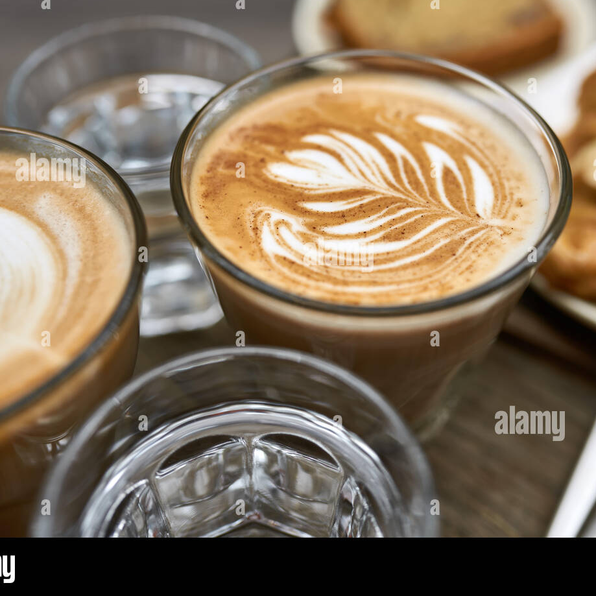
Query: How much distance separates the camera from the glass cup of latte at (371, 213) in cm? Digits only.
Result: 25.9
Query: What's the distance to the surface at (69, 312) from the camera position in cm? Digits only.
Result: 23.2
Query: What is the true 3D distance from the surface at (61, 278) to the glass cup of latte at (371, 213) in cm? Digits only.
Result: 6.7
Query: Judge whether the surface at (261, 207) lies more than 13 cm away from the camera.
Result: yes
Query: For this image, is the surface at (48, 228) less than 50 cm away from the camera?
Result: yes
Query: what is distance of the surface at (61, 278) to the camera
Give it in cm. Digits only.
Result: 23.8
